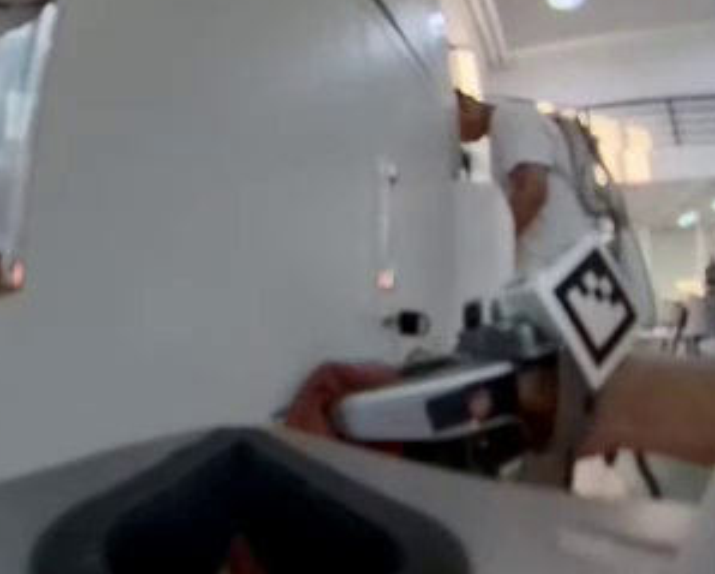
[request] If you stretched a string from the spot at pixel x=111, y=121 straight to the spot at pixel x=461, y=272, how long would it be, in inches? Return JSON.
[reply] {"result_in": 21.0}
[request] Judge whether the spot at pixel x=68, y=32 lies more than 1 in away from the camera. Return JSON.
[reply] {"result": true}
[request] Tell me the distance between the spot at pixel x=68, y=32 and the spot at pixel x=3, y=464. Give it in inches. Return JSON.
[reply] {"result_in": 5.5}
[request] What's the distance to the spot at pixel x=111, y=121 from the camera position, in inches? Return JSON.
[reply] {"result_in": 3.7}
